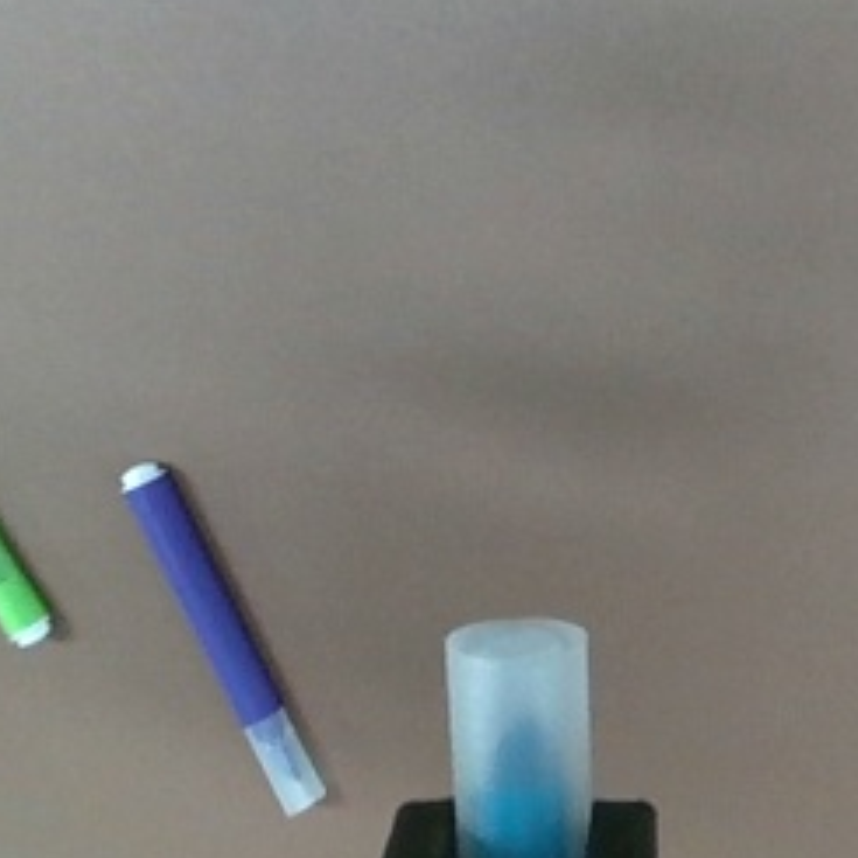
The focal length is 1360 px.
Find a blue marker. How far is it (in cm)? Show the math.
Location: (152, 488)
Opposite edges: (140, 468), (309, 802)
Span in pixels = sqrt((309 - 140)**2 + (802 - 468)**2) = 374 px
Physical span ~ 13.0 cm
Distance = focal length * physical span / span in pixels = 1360 * 13.0 / 374 = 47.3 cm
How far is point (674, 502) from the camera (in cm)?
40.3
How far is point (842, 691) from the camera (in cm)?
39.9
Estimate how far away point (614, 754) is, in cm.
43.3
